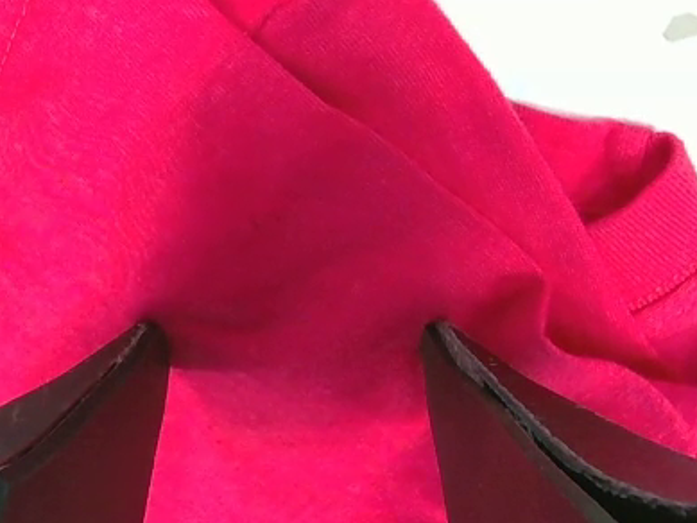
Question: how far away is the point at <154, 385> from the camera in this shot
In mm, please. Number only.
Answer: 133

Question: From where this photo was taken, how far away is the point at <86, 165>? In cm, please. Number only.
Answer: 12.5

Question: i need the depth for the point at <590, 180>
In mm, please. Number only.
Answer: 139

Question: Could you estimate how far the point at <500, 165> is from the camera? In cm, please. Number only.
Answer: 13.1

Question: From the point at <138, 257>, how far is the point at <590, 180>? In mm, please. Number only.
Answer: 88

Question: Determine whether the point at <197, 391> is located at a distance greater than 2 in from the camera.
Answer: yes

